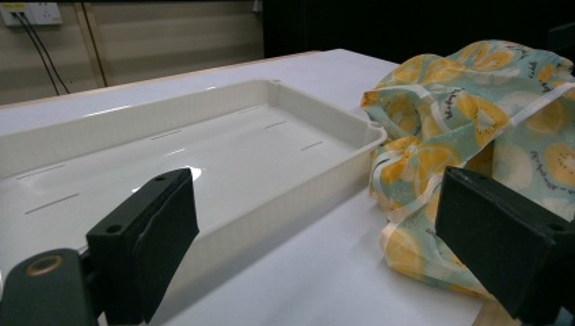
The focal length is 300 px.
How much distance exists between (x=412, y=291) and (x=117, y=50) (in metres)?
1.571

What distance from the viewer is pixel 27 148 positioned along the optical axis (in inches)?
10.26

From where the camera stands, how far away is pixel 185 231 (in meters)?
0.085

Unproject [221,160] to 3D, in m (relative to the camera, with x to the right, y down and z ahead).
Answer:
(-0.067, -0.002, 0.300)

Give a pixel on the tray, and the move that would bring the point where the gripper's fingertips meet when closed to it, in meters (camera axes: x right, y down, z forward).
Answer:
(238, 156), offset (-0.061, -0.014, 0.195)

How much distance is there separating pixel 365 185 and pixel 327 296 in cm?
12.6

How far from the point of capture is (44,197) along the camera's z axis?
0.787 feet

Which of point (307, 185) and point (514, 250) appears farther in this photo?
point (307, 185)

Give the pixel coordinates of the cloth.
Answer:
(468,136)

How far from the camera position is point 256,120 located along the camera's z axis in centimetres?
38.0

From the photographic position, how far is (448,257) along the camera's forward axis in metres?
0.188

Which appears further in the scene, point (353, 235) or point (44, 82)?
point (44, 82)

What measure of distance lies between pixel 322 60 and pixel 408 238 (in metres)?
0.527

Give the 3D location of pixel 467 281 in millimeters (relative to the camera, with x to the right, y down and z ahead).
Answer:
(109, 72, 177)

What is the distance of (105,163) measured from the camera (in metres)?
0.283

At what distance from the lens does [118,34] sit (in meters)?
1.328

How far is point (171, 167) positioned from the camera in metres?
0.285

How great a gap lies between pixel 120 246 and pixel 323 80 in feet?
1.675

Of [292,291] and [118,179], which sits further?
[118,179]
